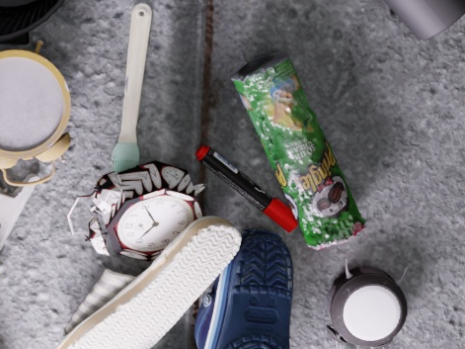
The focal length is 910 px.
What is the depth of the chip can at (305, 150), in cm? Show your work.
Edges: (256, 57), (341, 242)
Physical size across the view ≈ 23.2 cm
Size in the image = sqrt((341 - 256)^2 + (242 - 57)^2) = 204 px
Depth = focal length * physical size / size in the image = 910 * 23.2 / 204 = 103.5 cm
